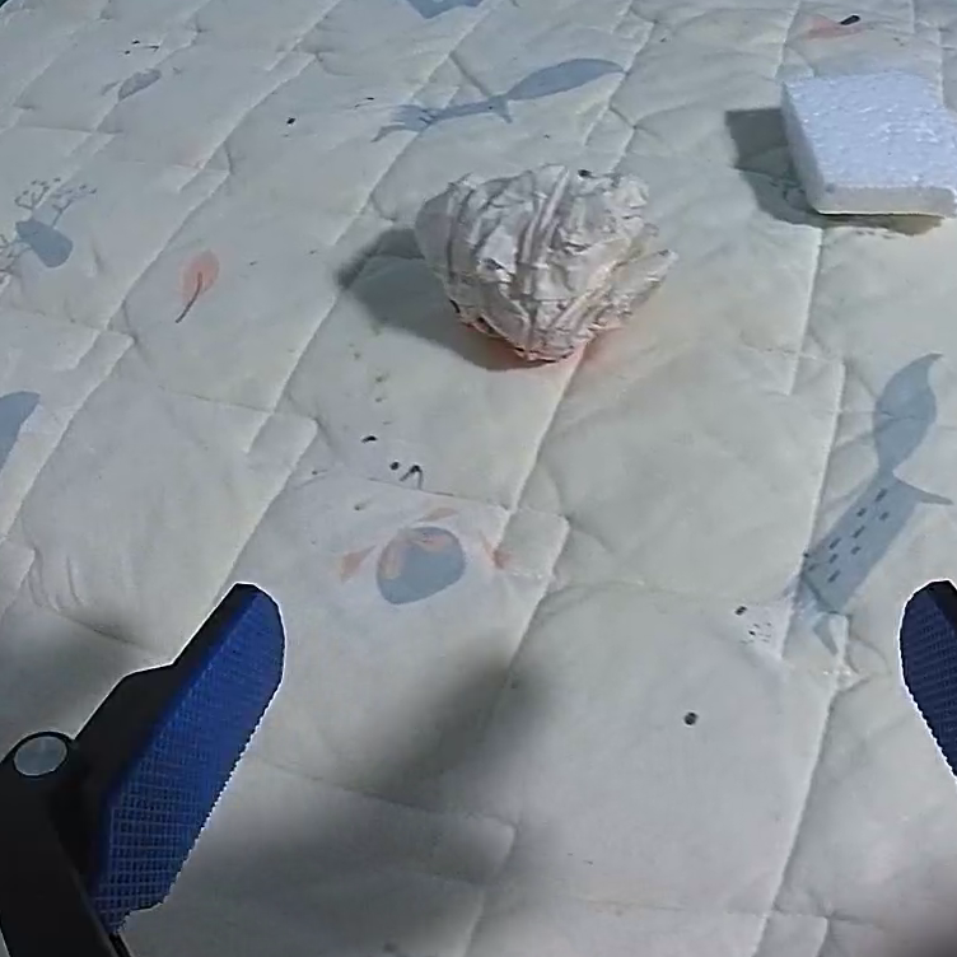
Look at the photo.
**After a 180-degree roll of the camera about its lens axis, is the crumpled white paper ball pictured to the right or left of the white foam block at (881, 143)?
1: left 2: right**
2

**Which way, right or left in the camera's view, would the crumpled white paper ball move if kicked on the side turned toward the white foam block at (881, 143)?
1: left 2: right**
1

